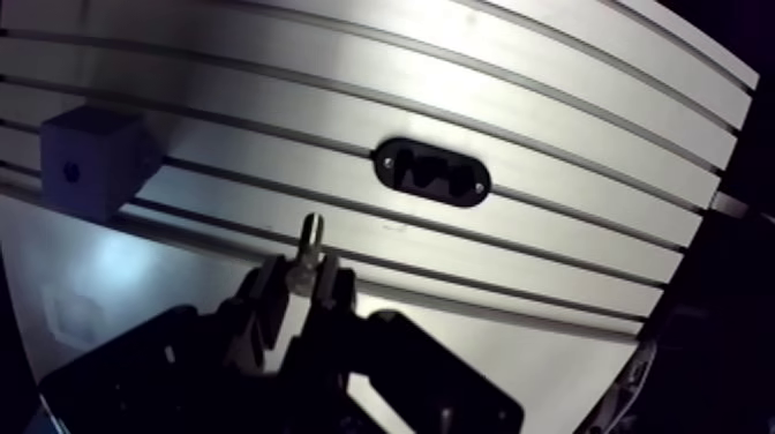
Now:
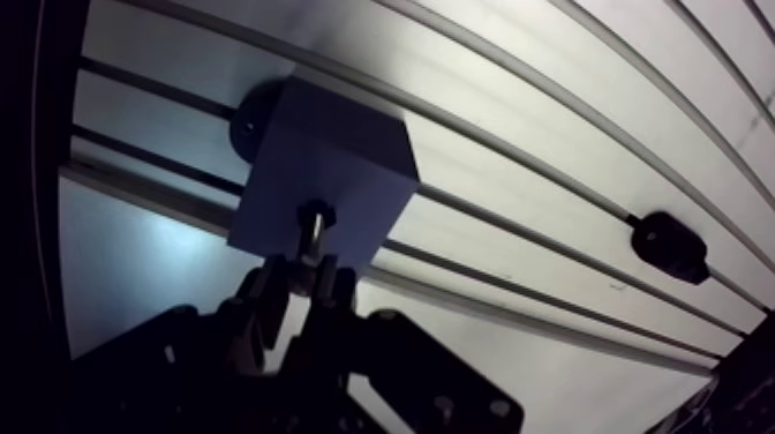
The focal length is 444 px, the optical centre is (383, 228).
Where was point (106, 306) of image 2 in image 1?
[31, 288]
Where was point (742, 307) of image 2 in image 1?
[625, 245]
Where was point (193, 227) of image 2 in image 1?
[59, 214]
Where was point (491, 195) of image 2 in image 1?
[219, 155]
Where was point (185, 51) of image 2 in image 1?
[39, 104]
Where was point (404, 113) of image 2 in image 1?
[144, 111]
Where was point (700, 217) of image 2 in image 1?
[459, 135]
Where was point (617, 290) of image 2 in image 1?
[396, 231]
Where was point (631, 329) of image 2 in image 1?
[459, 282]
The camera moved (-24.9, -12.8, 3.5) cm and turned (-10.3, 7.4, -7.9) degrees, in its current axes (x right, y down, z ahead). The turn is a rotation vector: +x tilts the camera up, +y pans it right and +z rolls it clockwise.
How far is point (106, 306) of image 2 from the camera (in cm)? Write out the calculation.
Match in image 1: (31, 288)
Lens distortion: too large to triangulate
Estimated depth ≈ 32.3 cm
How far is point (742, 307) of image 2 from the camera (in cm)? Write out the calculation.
Match in image 1: (625, 245)
Lens distortion: too large to triangulate
Estimated depth ≈ 41.3 cm
